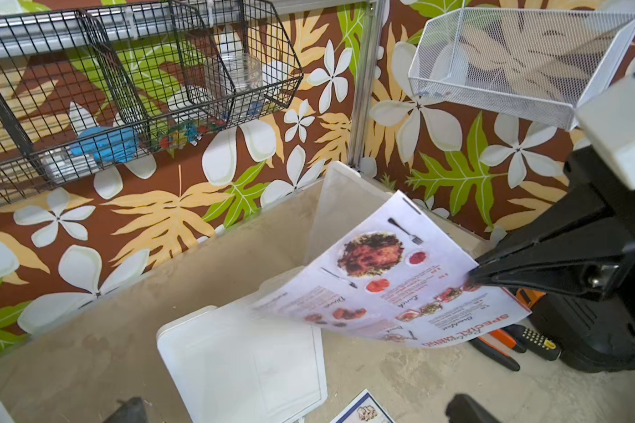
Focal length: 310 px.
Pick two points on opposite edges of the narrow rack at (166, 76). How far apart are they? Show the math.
True size ≈ 17.4 cm
Opposite edges: (40, 13), (87, 174)
Size in pixels = √((87 - 40)² + (174 - 13)²) = 168 px
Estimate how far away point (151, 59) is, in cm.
45.5
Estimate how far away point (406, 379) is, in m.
0.467
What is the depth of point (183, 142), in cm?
40.0
